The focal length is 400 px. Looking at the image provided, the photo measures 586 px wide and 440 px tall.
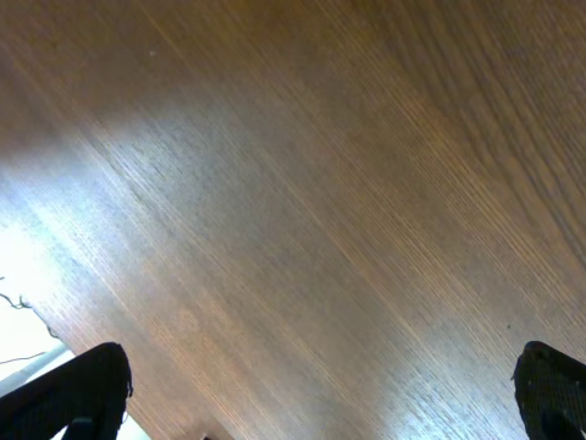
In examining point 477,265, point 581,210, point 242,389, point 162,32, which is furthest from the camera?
point 242,389

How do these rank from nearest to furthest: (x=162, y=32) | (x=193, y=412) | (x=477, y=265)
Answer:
(x=477, y=265), (x=162, y=32), (x=193, y=412)

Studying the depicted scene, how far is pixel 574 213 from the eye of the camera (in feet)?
0.662

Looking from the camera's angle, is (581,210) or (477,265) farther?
(477,265)

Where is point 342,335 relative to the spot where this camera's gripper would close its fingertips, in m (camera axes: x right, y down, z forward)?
(0.027, 0.047, 0.180)

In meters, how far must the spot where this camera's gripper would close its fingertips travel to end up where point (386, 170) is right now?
0.158

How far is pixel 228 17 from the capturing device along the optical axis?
0.783 feet

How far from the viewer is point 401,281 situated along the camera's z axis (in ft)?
0.815

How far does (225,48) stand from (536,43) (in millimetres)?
173

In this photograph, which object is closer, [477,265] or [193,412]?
[477,265]

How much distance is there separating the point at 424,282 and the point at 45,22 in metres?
0.309

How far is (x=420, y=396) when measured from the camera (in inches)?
10.54

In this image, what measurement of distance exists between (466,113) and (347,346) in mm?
172

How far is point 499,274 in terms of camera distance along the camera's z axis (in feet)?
0.738

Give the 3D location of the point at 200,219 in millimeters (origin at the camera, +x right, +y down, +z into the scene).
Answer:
(-64, 0, 287)

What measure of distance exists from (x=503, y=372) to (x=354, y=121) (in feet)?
0.604

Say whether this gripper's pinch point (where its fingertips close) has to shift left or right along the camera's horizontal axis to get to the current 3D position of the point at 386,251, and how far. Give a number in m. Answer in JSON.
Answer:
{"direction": "right", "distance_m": 0.052}

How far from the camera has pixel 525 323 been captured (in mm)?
228

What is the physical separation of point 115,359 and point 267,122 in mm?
183

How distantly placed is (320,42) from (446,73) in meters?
0.072

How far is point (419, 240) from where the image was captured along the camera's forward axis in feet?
0.776

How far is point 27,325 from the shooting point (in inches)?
16.09

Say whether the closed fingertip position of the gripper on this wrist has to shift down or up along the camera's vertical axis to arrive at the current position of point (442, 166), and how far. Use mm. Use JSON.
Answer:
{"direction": "up", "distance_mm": 64}

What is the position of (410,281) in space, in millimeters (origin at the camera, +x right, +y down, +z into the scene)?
(75, 39, 246)

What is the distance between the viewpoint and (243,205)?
27.2cm

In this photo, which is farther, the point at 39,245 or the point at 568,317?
the point at 39,245

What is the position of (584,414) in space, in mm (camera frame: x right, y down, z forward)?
(53, 35, 67)
